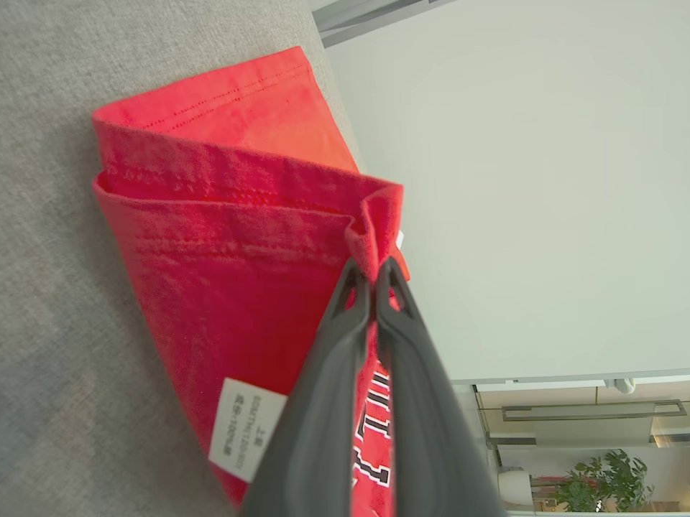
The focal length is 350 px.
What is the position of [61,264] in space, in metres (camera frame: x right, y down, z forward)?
(-0.091, 0.002, 0.114)

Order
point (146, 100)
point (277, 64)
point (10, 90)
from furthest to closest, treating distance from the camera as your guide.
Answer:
point (277, 64), point (146, 100), point (10, 90)

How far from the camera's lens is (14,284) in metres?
0.103

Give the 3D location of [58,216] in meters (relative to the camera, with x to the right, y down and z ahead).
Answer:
(-0.092, -0.014, 0.115)

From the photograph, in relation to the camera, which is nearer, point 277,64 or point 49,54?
point 49,54

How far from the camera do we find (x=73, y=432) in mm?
111

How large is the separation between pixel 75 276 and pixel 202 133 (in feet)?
0.282

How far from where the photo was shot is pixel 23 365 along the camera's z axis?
0.332 feet

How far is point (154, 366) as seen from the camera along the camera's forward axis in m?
0.136

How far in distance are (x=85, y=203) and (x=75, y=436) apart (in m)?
0.076

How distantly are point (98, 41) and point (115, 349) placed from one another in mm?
114

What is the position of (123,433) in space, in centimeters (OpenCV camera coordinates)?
(-7.7, 6.1, 12.5)

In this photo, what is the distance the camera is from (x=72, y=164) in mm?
119

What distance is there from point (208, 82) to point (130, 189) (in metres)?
0.085

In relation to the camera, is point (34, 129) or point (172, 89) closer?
point (34, 129)

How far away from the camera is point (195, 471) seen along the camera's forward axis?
0.151m

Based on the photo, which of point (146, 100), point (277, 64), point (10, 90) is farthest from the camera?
point (277, 64)

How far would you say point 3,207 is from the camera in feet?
0.335

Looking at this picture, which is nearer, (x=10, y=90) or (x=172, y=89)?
(x=10, y=90)

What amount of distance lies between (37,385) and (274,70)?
208 mm

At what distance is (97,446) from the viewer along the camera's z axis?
118 millimetres

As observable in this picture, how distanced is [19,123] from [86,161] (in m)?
0.021

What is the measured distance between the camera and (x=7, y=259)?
0.102 meters
